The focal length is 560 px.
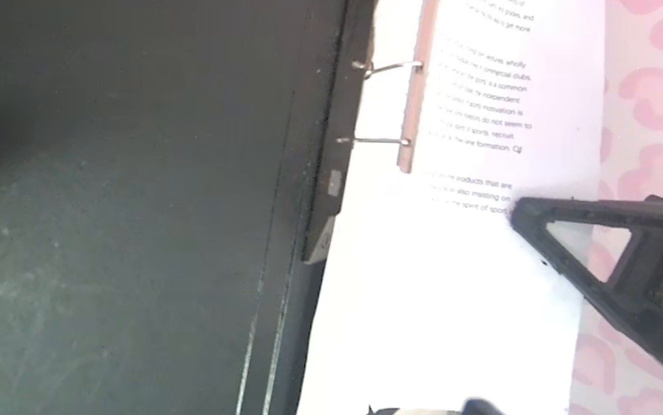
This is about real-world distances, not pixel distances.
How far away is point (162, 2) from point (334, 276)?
0.126 metres

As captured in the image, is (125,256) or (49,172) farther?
(125,256)

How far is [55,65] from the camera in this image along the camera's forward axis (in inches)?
3.18

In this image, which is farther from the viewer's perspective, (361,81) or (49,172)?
(361,81)

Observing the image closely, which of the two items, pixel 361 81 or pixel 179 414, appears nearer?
pixel 179 414

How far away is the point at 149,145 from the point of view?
0.347ft

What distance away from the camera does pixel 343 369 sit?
0.238 meters

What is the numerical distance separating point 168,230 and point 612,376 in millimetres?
740

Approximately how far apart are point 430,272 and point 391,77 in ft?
0.378

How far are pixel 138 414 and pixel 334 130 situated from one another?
0.093 metres

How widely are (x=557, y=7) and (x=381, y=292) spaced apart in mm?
189

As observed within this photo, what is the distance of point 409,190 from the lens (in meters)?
0.251

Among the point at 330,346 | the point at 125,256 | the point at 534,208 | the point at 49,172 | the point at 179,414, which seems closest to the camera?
the point at 49,172

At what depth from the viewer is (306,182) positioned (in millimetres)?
171

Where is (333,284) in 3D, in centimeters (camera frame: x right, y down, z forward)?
(-0.2, 2.3, 20.9)

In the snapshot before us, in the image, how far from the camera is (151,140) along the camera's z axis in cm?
10.6

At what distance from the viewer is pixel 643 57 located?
65.9 centimetres

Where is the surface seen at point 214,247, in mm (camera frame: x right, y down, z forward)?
(-29, 9, 136)

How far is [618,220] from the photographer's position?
0.335 meters

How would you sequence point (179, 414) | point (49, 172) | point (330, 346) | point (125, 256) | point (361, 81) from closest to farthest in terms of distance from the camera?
point (49, 172) → point (125, 256) → point (179, 414) → point (361, 81) → point (330, 346)

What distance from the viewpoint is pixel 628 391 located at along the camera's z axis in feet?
2.498

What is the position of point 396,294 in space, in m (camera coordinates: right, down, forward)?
(0.023, 0.033, 0.267)

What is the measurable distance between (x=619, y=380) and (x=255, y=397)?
2.226ft
